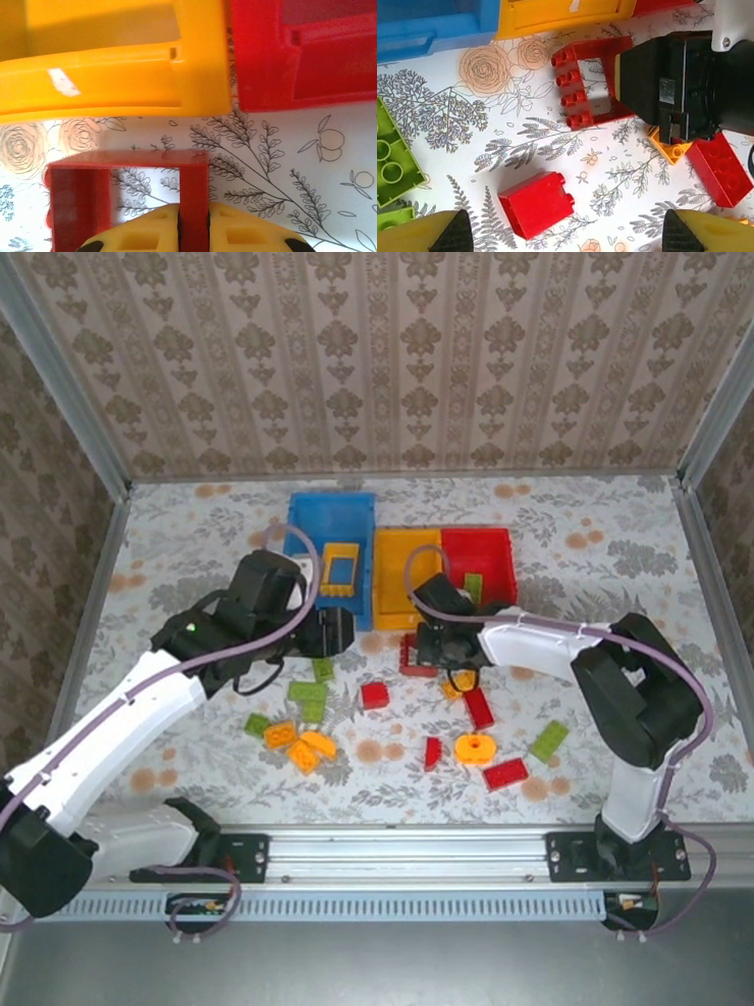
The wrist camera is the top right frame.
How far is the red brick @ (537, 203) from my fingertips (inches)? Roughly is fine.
around 7 inches
